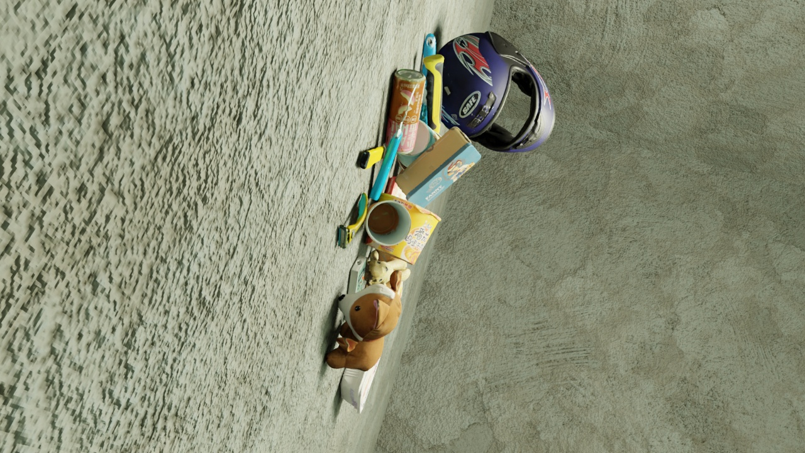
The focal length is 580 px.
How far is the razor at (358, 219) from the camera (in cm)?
96.5
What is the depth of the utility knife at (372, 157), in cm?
99.2
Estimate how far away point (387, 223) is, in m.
1.003
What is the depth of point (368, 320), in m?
1.000
